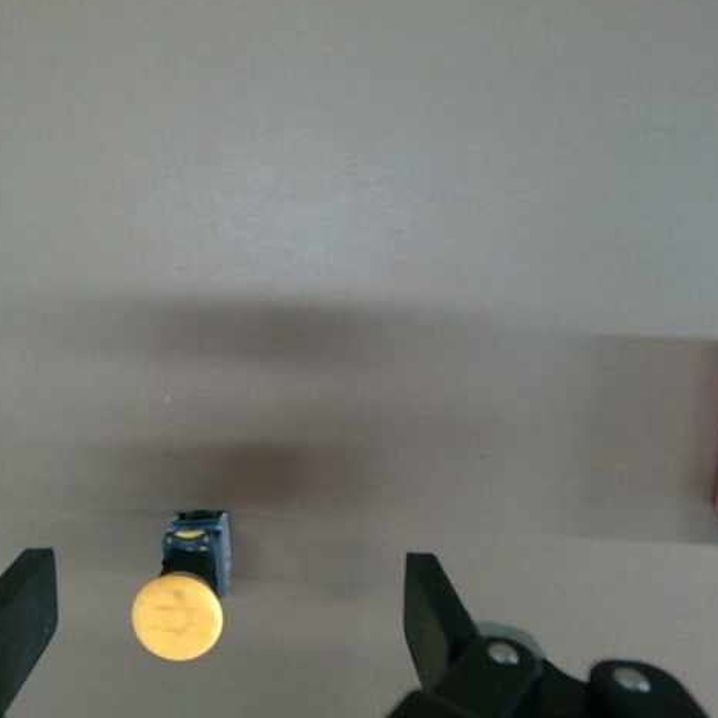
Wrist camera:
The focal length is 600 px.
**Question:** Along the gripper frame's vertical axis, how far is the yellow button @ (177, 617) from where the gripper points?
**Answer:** down by 0.063 meters

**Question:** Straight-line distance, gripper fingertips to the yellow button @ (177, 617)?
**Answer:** roughly 0.107 meters

